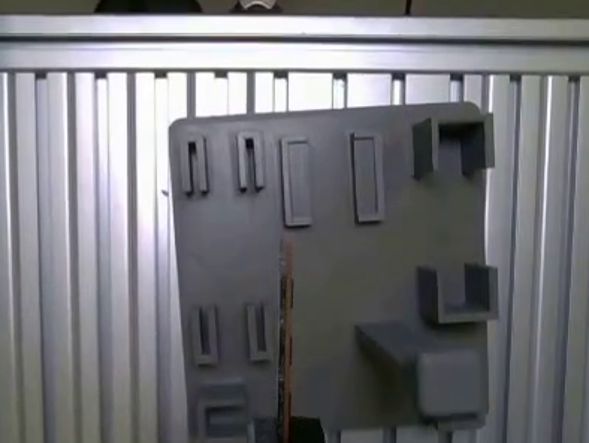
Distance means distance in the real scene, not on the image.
Judging from the image, how far is the spot at pixel <154, 112> from the spot at pixel <274, 219>? Round it. Reply in plain English.
Answer: Straight-line distance, the spot at pixel <154, 112> to the spot at pixel <274, 219>: 11 centimetres.
Say the depth of the spot at pixel <90, 295>. Round it. Reply in plain English.
Answer: Relative to the camera, the spot at pixel <90, 295> sits at a depth of 39 centimetres.
what's the real distance the spot at pixel <217, 368> to the spot at pixel <468, 26>
Round it. Reply in plain English.
Answer: The spot at pixel <217, 368> and the spot at pixel <468, 26> are 28 centimetres apart.
Tell me how far into the scene the spot at pixel <154, 112> sits, measured from the camera. Round it. Reply in plain English.
Answer: The camera is separated from the spot at pixel <154, 112> by 39 centimetres.
How far is the spot at pixel <585, 126> from me, looking through this camera? Round it. Reply in plain English.
Answer: The distance from the camera to the spot at pixel <585, 126> is 43 centimetres.
distance from the spot at pixel <517, 356> to the spot at pixel <90, 295>? Round it. Reply in plain English.
Answer: The Euclidean distance from the spot at pixel <517, 356> to the spot at pixel <90, 295> measures 30 centimetres.
Determine whether the spot at pixel <517, 356> is located at a distance greater than 100 centimetres from the camera.
Answer: nope
What's the depth of the spot at pixel <217, 368> in this frame? Round it. Reply in plain English.
Answer: From the lens, the spot at pixel <217, 368> is about 39 centimetres away.
